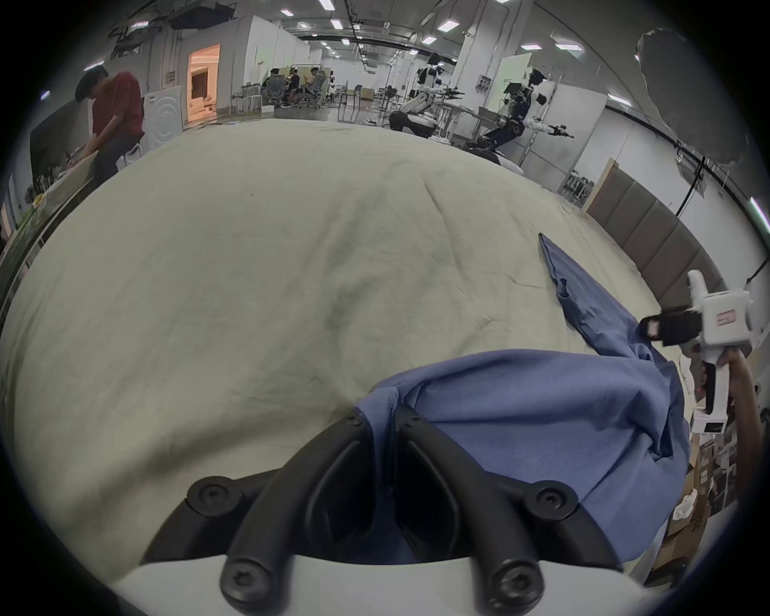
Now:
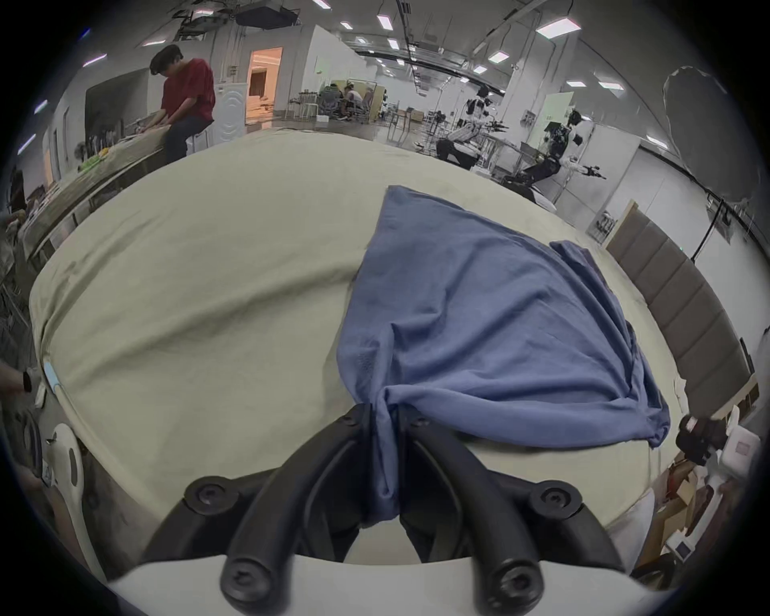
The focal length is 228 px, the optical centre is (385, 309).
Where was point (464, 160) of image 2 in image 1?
[420, 130]
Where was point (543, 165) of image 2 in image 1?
[505, 128]
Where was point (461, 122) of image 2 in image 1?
[413, 92]
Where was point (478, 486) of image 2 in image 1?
on the gripper
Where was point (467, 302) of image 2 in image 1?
hidden
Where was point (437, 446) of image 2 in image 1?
on the gripper
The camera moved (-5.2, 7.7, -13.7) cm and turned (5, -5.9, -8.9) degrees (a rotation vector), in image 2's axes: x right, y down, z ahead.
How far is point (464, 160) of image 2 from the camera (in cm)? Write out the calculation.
Same point in image 1: (420, 130)
Lens distortion: too large to triangulate
Depth ≈ 315.7 cm
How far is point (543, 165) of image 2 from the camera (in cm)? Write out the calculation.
Same point in image 1: (505, 128)
Lens distortion: too large to triangulate
Depth ≈ 181.0 cm
